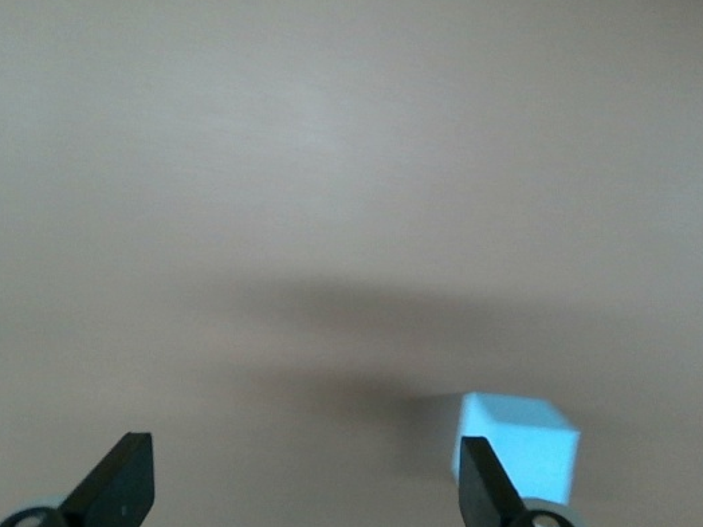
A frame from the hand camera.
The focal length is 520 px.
Tell me how far into the scene the point at 635,52 sits, measured from the camera. (in meters) Tell me briefly.
About 0.366 metres.
I want to know how far the point at 434,231 is from the camera. (in meters) Answer in a sentence.
I'd estimate 0.381 metres.
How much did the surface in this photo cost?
Can't tell from the photo.
Work out how far the blue block at 518,445 is from the camera's viewpoint. (in meters) Answer in a sentence.
I'd say 0.325 metres.
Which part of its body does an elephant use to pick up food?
An elephant picks up food with its trunk.
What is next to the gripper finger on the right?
A light blue block is next to the right gripper finger.
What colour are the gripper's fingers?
Black.
